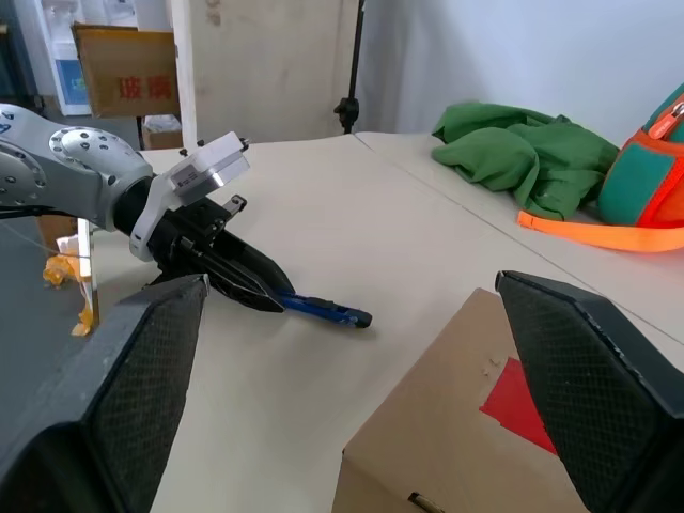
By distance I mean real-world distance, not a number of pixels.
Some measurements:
pixel column 479, row 150 to pixel column 537, row 214 dist: 134 mm
camera depth of pixel column 537, row 214: 535 mm
more remote of pixel column 630, row 357 and pixel column 479, row 150: Pixel column 479, row 150
pixel column 472, row 420 camera depth: 166 mm
